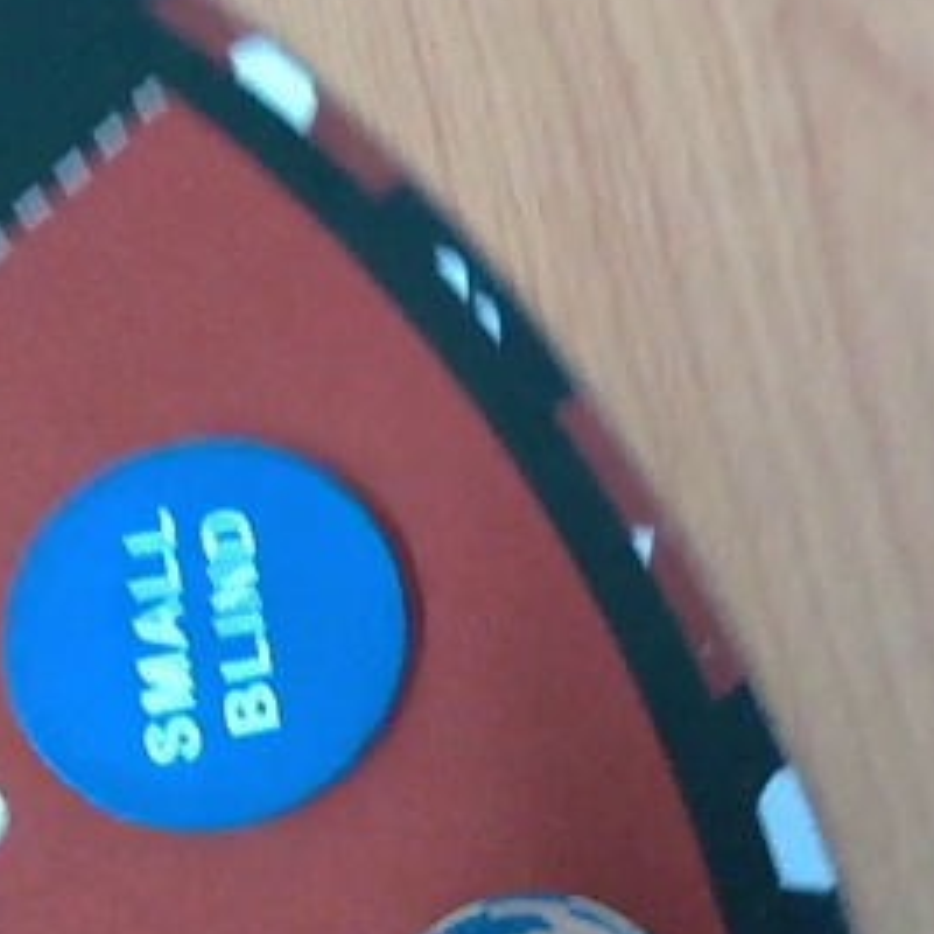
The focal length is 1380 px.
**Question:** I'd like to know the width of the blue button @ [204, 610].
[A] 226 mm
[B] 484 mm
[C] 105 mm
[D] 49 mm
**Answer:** D

